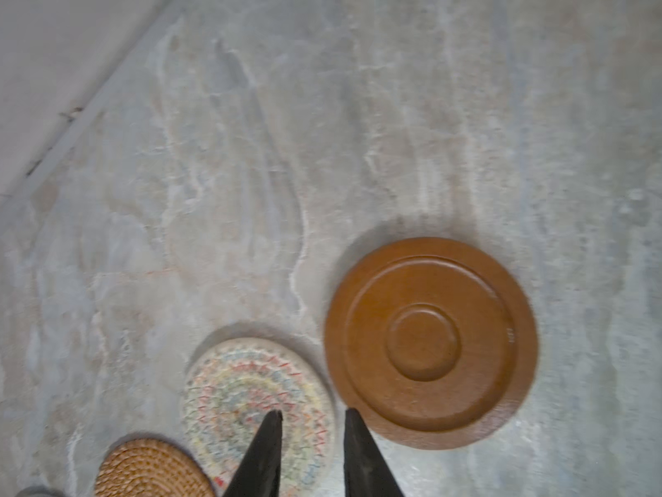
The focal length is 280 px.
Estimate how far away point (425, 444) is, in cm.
15.8
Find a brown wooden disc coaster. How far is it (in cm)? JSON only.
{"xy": [430, 340], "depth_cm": 15.8}
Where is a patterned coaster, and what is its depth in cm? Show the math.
Location: (248, 378)
Edge pixels: (183, 408), (334, 425)
Span in the image = √((334 − 183)² + (425 − 408)²) = 152 px
Physical span ≈ 10.6 cm
Distance from the camera = focal length × physical span ÷ span in the image = 280 × 10.6 ÷ 152 = 19.5 cm
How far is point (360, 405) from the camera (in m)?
0.16
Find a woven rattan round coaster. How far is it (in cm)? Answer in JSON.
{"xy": [148, 468], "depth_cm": 20.9}
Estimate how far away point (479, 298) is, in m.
0.15
